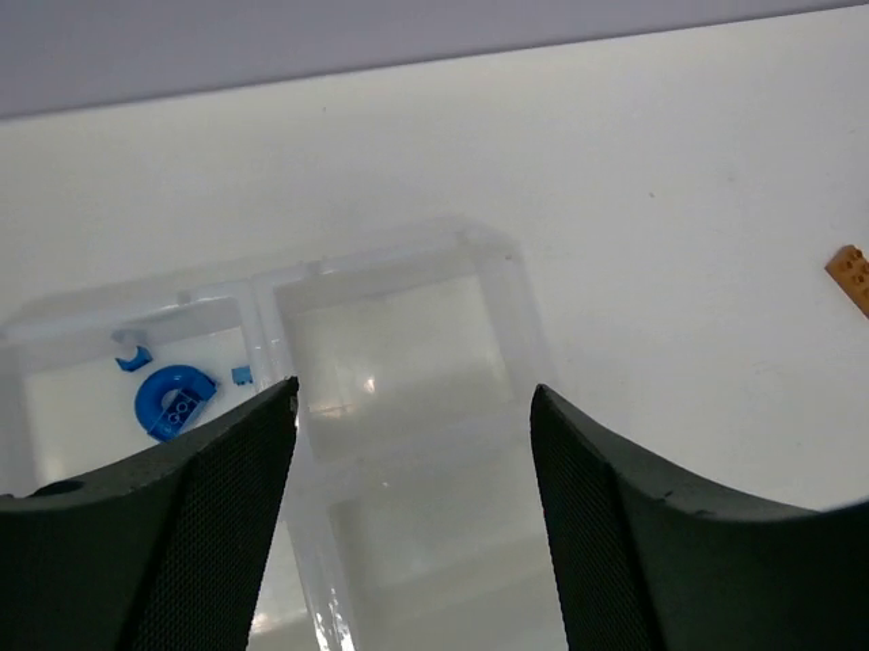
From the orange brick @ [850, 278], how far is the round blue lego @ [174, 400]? Around 21.5 inches, point to point.
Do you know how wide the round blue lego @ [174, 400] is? My estimate is 1.8 inches.
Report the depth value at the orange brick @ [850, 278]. Roughly 18.0 inches from the viewpoint.
